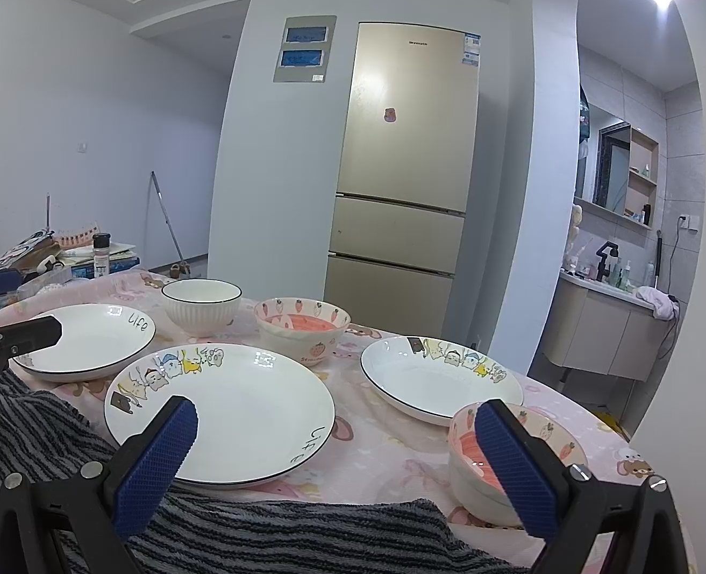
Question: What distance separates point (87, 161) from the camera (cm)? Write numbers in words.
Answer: one hundred eighty-eight centimetres

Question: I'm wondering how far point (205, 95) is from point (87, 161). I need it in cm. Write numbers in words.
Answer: one hundred sixty-five centimetres

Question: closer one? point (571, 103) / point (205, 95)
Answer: point (571, 103)

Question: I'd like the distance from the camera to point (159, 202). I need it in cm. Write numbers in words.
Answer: two hundred eighty-five centimetres

